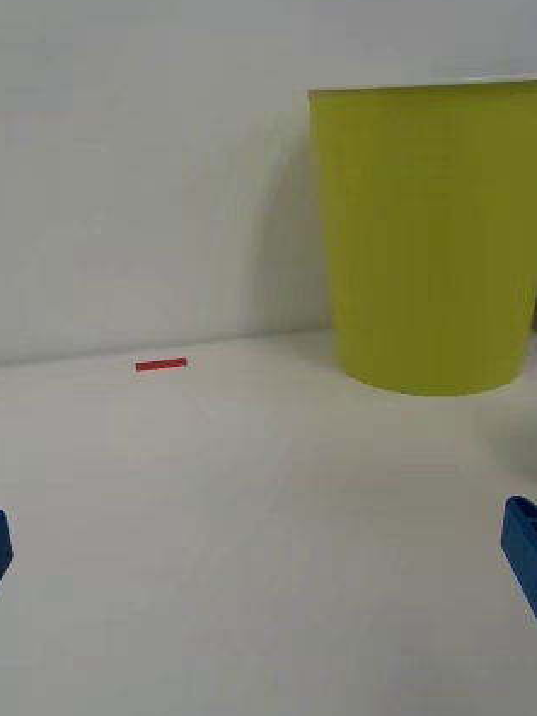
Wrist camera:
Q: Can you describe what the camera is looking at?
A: A yellow-green, bucket-like container stands on a plain white surface in front of a pale wall. A small red strip lies to its left, near the wall. Blue gripper tips show at the left and right edges of the view.
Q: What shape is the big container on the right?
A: It is round and tapered, wider at the top than at the bottom.
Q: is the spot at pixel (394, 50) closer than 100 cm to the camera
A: Yes
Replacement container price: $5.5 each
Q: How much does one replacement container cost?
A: $5.5
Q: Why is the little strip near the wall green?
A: It's actually red, not green.
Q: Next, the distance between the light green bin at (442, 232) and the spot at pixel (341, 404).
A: About 14.8 cm
